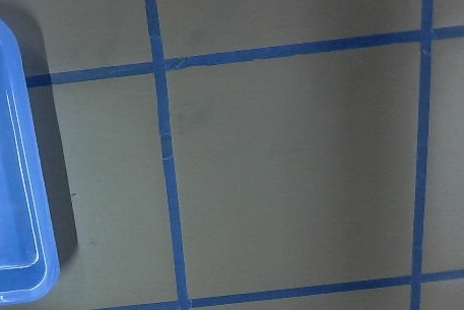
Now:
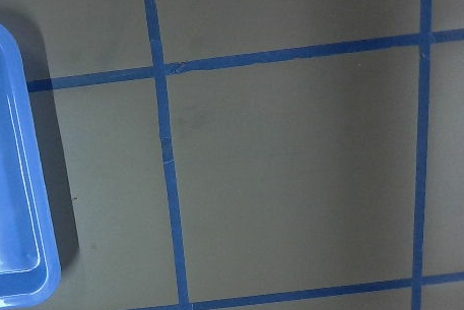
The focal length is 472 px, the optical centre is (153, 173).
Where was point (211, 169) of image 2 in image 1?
[211, 165]
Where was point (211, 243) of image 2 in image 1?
[210, 240]
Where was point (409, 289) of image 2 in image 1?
[409, 286]
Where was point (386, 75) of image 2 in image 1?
[387, 72]
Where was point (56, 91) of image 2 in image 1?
[55, 87]
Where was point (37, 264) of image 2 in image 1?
[35, 260]
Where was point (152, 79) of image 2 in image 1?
[152, 75]
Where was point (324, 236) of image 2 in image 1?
[323, 233]
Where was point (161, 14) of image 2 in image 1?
[161, 9]
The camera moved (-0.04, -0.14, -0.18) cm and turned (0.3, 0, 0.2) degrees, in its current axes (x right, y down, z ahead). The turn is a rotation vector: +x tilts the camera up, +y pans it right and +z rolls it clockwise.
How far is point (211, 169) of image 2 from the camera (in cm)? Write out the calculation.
In image 1: (211, 165)
Lens distortion: small
With the camera's turn undone = (211, 165) rotated by (-0.3, 0, -0.2) degrees = (211, 167)
Shift in y = 167 - 169 = -2 px, too small to triangulate
Depth ≈ 44.8 cm
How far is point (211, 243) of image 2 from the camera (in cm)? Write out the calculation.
In image 1: (210, 240)
Lens distortion: small
With the camera's turn undone = (210, 240) rotated by (-0.3, 0, -0.2) degrees = (210, 242)
Shift in x = 210 - 211 = -1 px, too small to triangulate
Depth ≈ 46.8 cm
